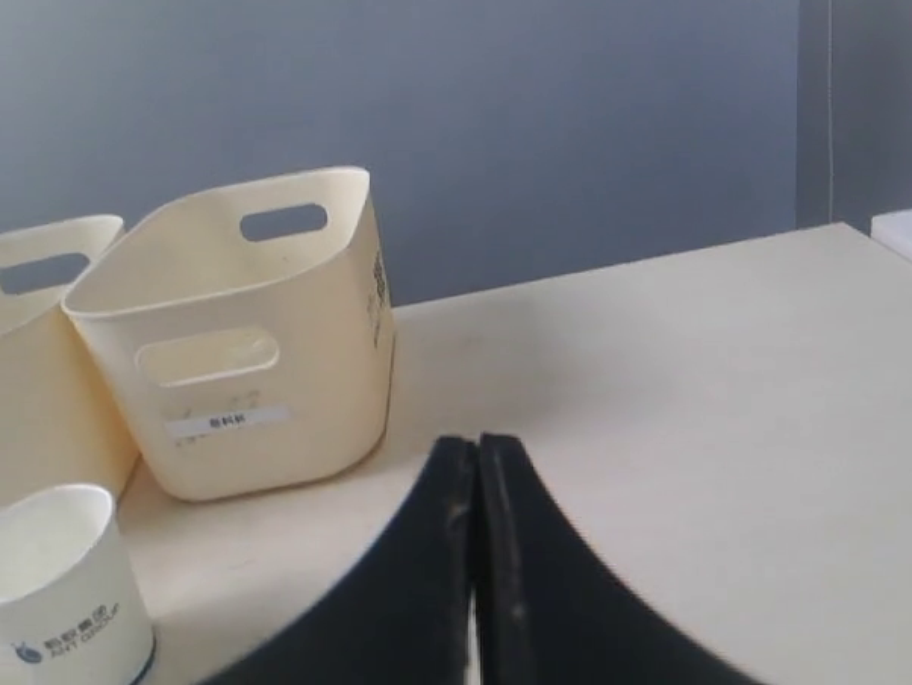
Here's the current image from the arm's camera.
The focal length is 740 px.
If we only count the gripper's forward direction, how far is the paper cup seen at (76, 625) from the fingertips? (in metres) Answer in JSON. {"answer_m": 0.155}
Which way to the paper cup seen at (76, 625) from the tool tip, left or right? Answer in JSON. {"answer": "left"}
